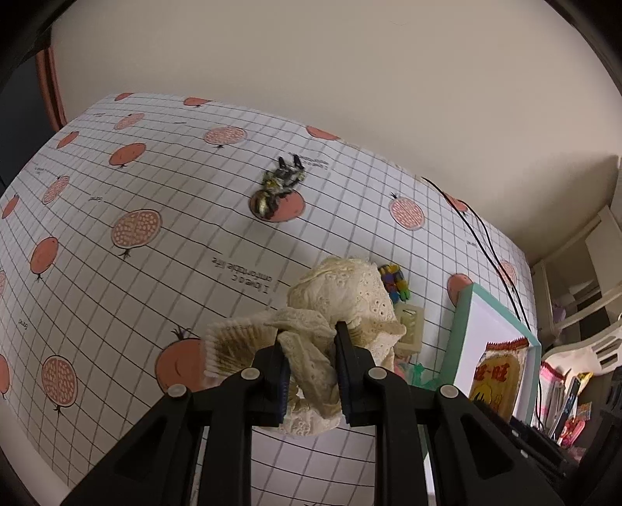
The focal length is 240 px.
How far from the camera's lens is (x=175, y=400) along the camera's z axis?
0.060 m

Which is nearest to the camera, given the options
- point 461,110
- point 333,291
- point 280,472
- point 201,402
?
point 201,402

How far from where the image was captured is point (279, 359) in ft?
0.290

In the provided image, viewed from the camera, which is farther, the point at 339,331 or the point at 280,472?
the point at 280,472

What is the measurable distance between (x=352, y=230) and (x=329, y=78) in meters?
0.305

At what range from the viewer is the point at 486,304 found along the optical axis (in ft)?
0.934

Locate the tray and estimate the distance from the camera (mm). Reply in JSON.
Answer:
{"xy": [462, 311], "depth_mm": 264}

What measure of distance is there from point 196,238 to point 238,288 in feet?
0.259

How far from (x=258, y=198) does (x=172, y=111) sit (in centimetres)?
34.8

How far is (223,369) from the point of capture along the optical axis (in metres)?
0.171

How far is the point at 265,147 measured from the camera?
0.344 metres

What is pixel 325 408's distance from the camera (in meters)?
0.091

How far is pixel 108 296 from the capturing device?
0.191m

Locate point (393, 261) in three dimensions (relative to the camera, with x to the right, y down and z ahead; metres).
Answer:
(0.108, -0.008, 0.295)

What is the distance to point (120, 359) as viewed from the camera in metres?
0.168

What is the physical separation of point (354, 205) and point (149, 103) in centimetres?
53.3

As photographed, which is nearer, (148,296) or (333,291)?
(333,291)

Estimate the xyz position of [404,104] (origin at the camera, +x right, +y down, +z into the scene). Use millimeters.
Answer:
(172, -297, 336)
